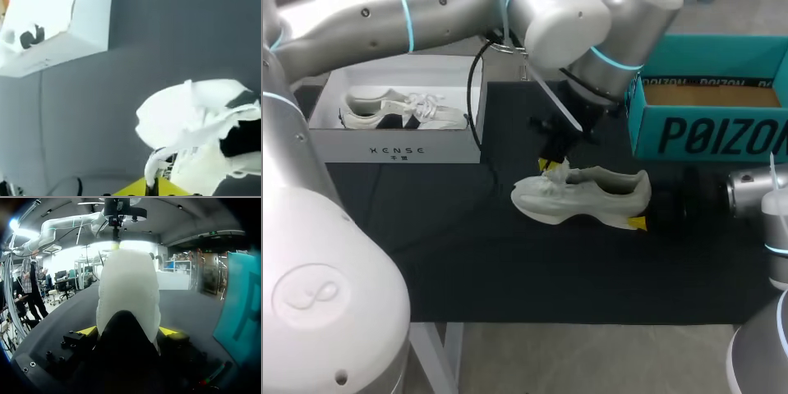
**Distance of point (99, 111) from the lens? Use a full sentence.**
Point (99, 111) is at a depth of 32.0cm.

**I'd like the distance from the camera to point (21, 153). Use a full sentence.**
Looking through the camera, point (21, 153) is about 48.8cm away.

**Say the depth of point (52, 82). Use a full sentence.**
In camera coordinates, point (52, 82) has a depth of 40.0cm.

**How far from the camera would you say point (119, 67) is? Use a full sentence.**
Point (119, 67) lies at roughly 30.4cm from the camera.

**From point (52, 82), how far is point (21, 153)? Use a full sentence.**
Taking depth into account, point (52, 82) and point (21, 153) are 28.9cm apart.

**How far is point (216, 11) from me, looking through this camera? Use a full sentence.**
Looking through the camera, point (216, 11) is about 22.7cm away.

